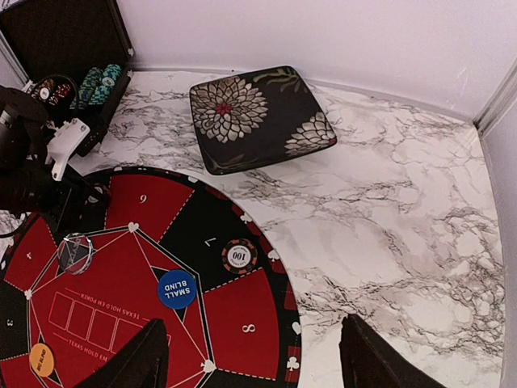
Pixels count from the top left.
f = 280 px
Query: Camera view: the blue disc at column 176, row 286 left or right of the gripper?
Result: Left.
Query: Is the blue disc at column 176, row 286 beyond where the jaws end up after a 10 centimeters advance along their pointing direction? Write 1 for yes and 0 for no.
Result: 1
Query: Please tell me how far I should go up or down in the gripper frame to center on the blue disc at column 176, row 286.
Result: Down 15.0 centimeters.
